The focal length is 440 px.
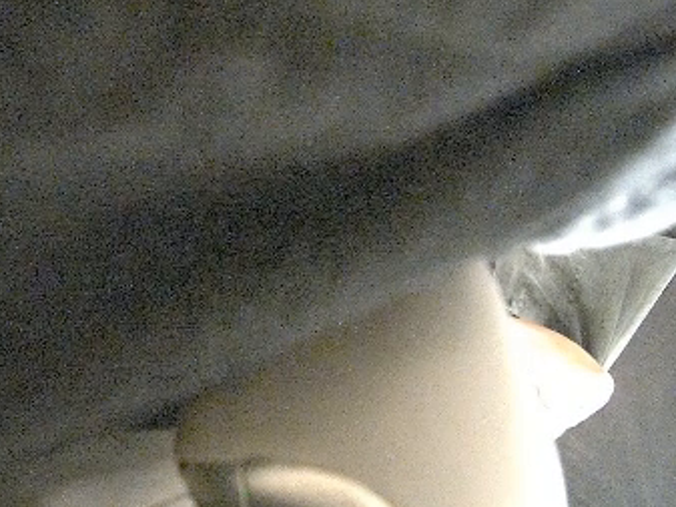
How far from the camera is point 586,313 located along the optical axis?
4.704 feet

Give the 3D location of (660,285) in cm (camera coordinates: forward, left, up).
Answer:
(132.5, -77.7, -8.4)

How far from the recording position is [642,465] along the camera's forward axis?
5.683 ft

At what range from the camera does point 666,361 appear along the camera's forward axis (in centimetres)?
166.0

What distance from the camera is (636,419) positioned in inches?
67.69

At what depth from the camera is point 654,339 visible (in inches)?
65.50

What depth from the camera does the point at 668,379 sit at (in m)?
1.666

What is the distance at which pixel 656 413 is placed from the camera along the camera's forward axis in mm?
1697

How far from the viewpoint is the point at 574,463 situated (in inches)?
71.76

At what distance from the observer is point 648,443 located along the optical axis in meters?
1.717
